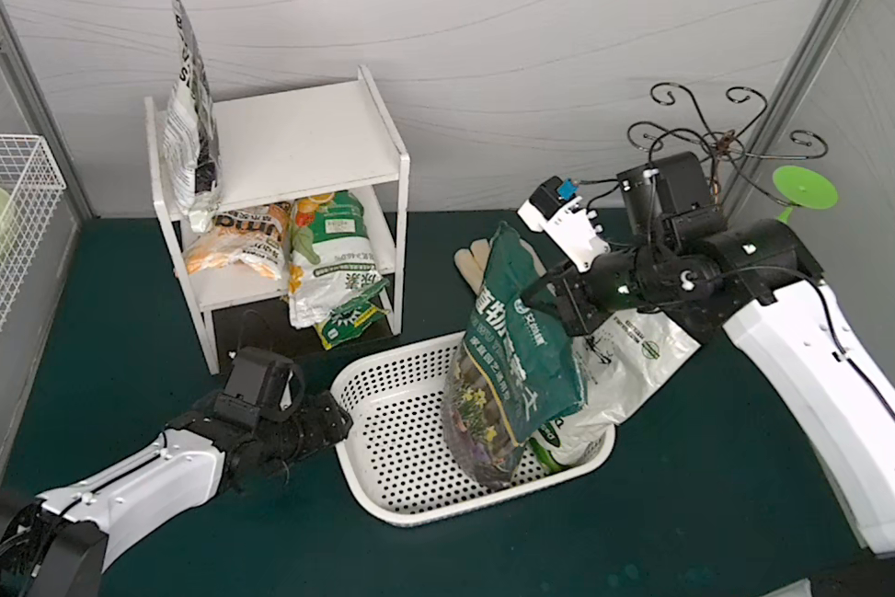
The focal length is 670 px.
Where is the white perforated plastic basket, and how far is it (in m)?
(387, 416), 0.973 m
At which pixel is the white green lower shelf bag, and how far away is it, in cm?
(333, 262), 89.3 cm
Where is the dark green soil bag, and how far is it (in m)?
(516, 371), 0.728 m
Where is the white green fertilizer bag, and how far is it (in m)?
(620, 361), 0.822 m
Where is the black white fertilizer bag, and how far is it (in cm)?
(192, 167), 68.9 cm
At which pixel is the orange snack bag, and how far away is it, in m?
(258, 239), 0.861 m
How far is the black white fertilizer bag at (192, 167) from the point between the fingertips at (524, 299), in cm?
38.0
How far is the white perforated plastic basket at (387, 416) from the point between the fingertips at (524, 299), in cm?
32.8
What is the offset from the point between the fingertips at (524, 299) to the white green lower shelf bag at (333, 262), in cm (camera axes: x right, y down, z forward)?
-22.2, -4.3, 15.2
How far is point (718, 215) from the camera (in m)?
0.56
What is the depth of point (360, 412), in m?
0.97
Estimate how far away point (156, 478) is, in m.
0.56
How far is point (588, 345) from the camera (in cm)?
86.1
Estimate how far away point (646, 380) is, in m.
0.79
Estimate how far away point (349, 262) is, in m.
0.89
